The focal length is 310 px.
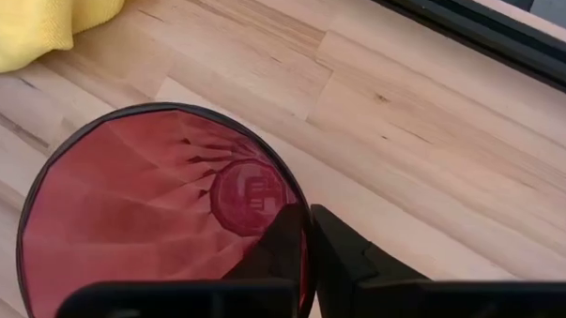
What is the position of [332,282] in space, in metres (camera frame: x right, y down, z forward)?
(0.013, 0.032, 0.077)

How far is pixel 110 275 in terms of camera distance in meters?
0.114

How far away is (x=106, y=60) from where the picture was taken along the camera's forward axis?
28.0 cm

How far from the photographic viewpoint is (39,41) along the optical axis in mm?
252

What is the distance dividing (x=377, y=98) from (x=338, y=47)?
0.179 ft

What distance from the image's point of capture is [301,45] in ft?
0.854

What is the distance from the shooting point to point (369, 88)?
25.2cm

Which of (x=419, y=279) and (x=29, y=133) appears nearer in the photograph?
(x=419, y=279)

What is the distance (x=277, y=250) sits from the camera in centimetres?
7.0

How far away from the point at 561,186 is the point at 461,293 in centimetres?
27.3

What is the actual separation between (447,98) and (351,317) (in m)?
0.230

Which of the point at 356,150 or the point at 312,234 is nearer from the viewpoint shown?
the point at 312,234

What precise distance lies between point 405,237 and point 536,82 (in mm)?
159

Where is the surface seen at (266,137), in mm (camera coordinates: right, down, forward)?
(-14, -18, 258)

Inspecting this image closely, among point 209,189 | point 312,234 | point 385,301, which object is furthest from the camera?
point 209,189

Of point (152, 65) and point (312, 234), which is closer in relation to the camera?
point (312, 234)

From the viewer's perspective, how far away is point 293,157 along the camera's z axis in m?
0.255

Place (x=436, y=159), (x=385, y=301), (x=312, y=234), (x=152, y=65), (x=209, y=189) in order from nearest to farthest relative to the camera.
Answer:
(x=385, y=301) → (x=312, y=234) → (x=209, y=189) → (x=436, y=159) → (x=152, y=65)

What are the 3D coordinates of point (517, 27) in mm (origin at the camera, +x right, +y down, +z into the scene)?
(175, -98, 228)

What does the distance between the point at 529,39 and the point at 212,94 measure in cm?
25.1

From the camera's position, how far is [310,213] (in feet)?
0.331

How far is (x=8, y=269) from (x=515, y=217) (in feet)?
1.438

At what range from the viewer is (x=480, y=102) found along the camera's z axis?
0.241 metres
